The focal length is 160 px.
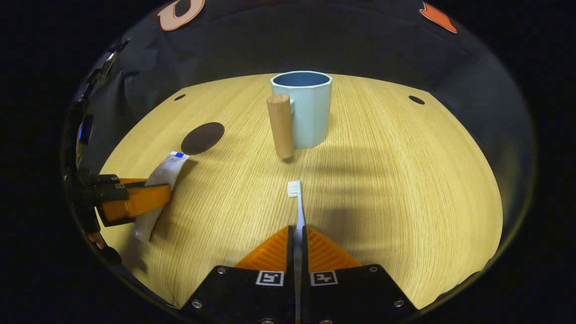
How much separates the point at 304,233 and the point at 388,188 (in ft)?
0.40

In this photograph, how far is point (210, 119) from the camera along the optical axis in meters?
0.31

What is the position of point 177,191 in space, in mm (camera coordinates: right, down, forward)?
(-168, 50, 194)

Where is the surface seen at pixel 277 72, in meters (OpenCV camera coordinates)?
(-0.038, -0.346, 0.464)

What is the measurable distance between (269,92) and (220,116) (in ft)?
0.45

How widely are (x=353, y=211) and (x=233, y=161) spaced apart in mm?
175

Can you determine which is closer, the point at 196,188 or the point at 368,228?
the point at 368,228

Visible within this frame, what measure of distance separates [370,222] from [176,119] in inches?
19.10

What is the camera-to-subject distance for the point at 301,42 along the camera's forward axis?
34.0 cm

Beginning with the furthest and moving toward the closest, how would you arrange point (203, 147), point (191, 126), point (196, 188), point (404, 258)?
1. point (191, 126)
2. point (203, 147)
3. point (196, 188)
4. point (404, 258)

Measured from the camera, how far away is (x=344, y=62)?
375 millimetres

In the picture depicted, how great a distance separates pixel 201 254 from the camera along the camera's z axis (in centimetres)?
13.4

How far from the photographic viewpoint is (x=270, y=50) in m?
0.38

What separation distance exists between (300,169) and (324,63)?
42.3 centimetres

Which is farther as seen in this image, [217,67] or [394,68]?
[217,67]

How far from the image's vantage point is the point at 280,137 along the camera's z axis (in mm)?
169

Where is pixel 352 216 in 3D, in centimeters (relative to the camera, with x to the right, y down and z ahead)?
(6.9, 6.7, 15.3)

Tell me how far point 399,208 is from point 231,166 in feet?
0.75

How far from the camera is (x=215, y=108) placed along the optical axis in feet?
1.11

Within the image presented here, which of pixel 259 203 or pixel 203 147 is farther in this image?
pixel 203 147

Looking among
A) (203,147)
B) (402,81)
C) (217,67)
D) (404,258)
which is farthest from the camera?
(217,67)

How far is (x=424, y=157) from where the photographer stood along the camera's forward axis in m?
0.19

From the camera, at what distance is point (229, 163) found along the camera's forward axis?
0.717 feet
